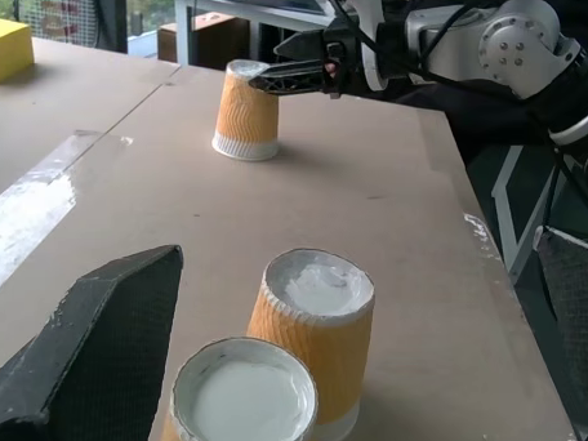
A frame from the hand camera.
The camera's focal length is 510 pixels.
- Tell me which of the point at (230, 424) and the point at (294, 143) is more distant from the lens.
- The point at (294, 143)
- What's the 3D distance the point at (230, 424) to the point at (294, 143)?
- Around 43.1cm
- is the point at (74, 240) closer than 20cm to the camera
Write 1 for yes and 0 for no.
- 0
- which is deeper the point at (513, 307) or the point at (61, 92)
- The point at (61, 92)
